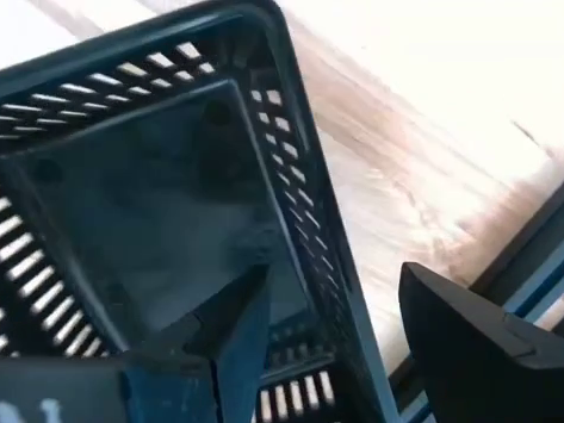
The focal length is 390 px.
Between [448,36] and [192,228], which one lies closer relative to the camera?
[448,36]

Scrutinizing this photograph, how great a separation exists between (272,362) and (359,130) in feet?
0.374

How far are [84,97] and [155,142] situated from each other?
38mm

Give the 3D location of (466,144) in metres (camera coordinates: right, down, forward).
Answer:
(0.073, -0.027, 0.150)

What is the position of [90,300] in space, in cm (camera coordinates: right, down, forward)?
(-8.1, 3.8, 16.6)

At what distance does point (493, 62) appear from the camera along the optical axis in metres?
0.139

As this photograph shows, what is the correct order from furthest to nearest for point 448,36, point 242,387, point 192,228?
point 192,228 > point 448,36 > point 242,387

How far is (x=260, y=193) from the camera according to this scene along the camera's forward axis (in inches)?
6.04

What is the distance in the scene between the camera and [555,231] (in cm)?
15.6

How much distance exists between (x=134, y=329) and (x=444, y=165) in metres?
0.150

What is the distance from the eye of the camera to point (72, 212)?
0.152m

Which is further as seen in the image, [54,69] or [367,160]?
[367,160]

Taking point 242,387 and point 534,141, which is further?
point 534,141

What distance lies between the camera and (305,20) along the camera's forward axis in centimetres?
12.9

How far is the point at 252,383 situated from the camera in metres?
0.080

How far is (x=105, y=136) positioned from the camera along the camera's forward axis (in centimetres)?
14.2

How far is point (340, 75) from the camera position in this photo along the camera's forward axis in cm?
13.7

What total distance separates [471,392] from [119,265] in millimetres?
138

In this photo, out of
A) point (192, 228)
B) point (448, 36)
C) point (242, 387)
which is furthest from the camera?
point (192, 228)

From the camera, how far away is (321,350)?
0.596ft

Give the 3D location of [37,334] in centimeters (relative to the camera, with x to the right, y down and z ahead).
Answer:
(-9.1, 4.6, 14.7)

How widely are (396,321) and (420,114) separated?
3.75 inches
